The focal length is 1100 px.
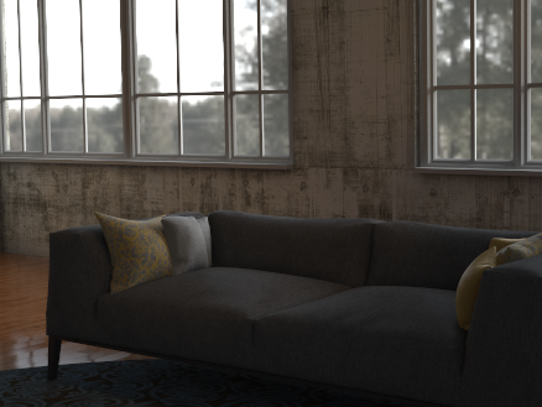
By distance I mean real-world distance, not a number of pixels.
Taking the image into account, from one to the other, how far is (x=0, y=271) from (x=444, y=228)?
5.58 m

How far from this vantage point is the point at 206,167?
9.52 m

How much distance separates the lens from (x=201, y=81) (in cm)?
956

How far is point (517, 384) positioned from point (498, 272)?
424 millimetres

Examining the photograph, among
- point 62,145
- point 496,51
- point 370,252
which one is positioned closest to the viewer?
point 370,252

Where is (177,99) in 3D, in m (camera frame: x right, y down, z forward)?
(-0.83, -0.92, 9.73)

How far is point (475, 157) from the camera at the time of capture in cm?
802

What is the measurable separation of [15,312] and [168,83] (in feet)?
9.10

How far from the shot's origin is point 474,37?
7.93 meters

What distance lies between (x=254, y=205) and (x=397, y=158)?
1.46 m

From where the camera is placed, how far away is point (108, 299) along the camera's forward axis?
5.61 m

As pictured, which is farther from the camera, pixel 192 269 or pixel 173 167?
pixel 173 167

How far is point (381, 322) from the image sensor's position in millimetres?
4683

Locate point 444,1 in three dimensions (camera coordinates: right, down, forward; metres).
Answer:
(1.28, -1.49, 8.06)

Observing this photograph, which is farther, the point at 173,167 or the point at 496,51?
the point at 173,167

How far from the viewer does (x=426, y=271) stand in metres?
5.33

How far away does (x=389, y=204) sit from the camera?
842 centimetres

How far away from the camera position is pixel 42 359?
6456mm

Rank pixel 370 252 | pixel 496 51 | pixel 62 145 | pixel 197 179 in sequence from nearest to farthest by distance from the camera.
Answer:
pixel 370 252 → pixel 496 51 → pixel 197 179 → pixel 62 145

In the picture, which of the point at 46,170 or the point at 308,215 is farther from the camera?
the point at 46,170

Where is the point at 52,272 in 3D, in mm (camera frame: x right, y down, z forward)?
(-1153, 365, 5809)

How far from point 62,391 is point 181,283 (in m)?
0.86

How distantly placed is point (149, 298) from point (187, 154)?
171 inches
